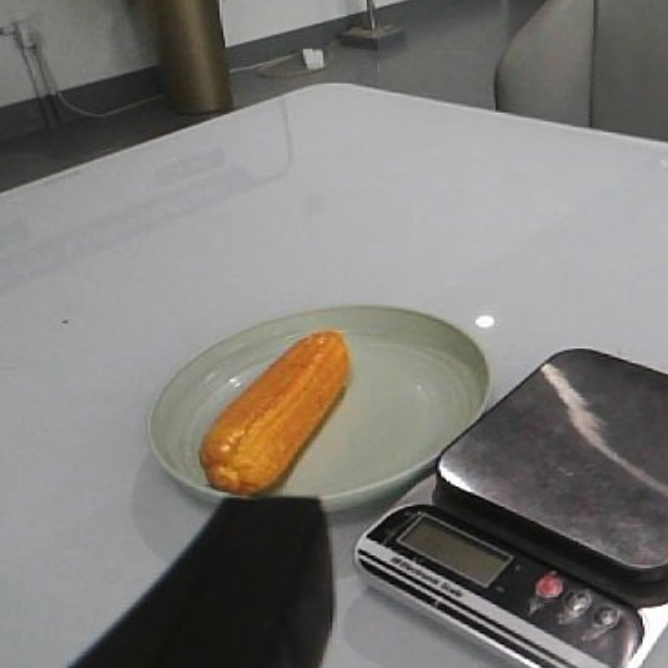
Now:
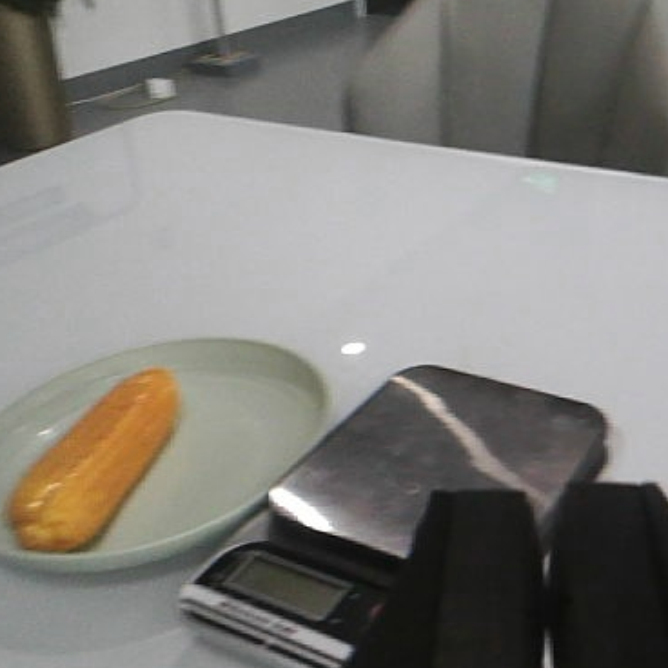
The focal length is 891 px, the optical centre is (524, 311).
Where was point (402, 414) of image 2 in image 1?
[560, 395]
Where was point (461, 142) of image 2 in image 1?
[607, 124]
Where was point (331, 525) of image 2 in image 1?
[495, 496]
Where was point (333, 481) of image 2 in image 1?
[495, 455]
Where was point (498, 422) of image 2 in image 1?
[656, 412]
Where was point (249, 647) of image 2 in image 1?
[419, 603]
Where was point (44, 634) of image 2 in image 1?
hidden
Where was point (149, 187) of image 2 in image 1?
[315, 157]
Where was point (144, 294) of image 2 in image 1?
[312, 260]
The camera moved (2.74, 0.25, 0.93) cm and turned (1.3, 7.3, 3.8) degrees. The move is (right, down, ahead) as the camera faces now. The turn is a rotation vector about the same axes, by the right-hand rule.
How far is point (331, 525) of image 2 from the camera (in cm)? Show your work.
Same point in image 1: (495, 496)
Lens distortion: small
Without the rotation = (495, 496) rotated by (-1.3, -7.3, -3.8) degrees = (393, 525)
Disparity in x = 393 − 331 = 62 px
Pixels from centre = 393 − 524 = -131 px
Depth = (focal length × move right − pixels from centre × move ahead) ÷ disparity = (891 × 2.74 − (-131) × 0.93) ÷ 62 = (2441.34 − (-121.83)) ÷ 62 = 2563.17 ÷ 62 = 41.3 cm
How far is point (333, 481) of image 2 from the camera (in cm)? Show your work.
Same point in image 1: (495, 455)
Lens distortion: small
Without the rotation = (495, 455) rotated by (-1.3, -7.3, -3.8) degrees = (391, 483)
Disparity in x = 391 − 333 = 58 px
Pixels from centre = 391 − 524 = -133 px
Depth = (focal length × move right − pixels from centre × move ahead) ÷ disparity = (891 × 2.74 − (-133) × 0.93) ÷ 58 = (2441.34 − (-123.69)) ÷ 58 = 2565.03 ÷ 58 = 44.2 cm
